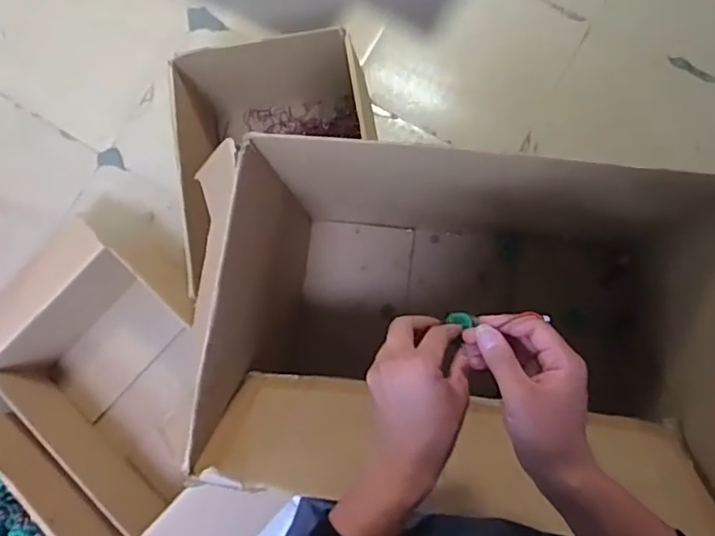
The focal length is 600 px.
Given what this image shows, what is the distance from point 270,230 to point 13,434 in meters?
0.86

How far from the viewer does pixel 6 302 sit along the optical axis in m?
1.50

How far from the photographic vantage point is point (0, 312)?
4.896 feet

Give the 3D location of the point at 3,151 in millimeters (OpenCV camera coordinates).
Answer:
(-1068, -354, 1816)

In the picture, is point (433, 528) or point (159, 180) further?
point (159, 180)

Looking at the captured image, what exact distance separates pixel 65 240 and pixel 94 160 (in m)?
0.32

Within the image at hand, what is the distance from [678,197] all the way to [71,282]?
1.33 meters

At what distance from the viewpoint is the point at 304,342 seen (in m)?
1.17

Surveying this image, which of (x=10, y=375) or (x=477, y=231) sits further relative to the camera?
(x=10, y=375)

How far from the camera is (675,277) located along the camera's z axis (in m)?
0.80

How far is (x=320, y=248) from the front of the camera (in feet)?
3.98

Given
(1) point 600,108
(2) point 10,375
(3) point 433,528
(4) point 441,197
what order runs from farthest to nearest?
1. (1) point 600,108
2. (2) point 10,375
3. (4) point 441,197
4. (3) point 433,528

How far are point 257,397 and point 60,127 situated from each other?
1.32 m

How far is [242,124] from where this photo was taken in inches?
66.54

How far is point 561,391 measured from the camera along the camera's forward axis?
0.46m

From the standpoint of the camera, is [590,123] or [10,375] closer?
[10,375]

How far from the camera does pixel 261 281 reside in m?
0.94

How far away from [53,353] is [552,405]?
4.670 feet

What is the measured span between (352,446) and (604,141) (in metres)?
1.30

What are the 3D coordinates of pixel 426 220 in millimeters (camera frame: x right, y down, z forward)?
(134, -92, 1170)

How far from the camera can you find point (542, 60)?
1677 millimetres

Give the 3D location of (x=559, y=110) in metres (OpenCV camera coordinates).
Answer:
(0.572, -0.447, 1.696)

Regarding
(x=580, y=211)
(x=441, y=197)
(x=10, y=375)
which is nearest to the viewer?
(x=580, y=211)
